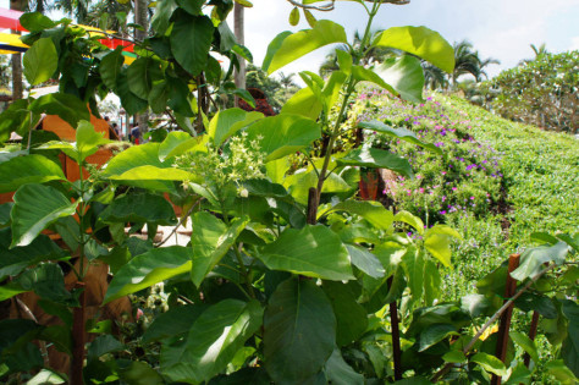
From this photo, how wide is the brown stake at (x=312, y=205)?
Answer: 2 centimetres
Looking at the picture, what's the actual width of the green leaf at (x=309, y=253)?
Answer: 11 centimetres
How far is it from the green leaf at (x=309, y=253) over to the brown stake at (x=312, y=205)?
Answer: 17 centimetres
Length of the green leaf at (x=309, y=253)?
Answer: 20 centimetres
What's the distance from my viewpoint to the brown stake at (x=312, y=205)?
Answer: 135 centimetres
